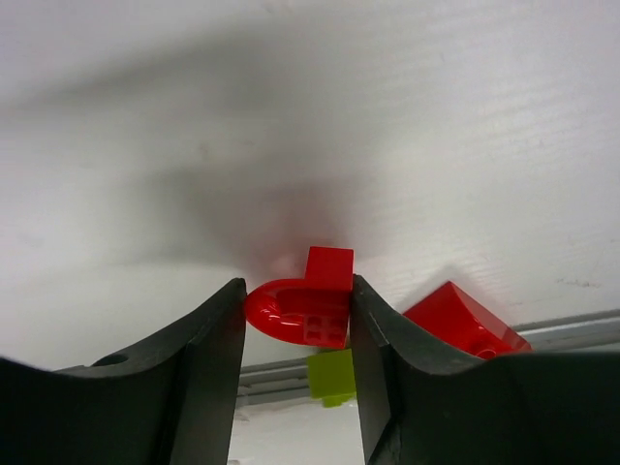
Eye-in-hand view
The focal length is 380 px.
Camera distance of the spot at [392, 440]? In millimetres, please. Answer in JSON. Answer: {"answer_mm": 71}
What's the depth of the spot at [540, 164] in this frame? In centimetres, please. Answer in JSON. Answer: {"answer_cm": 13.2}
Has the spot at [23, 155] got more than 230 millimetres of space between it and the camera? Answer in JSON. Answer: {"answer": false}
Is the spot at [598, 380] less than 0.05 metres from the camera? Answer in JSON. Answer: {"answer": true}
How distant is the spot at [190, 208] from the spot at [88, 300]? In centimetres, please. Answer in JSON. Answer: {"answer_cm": 7.2}
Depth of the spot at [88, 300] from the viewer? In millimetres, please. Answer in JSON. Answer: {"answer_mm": 169}
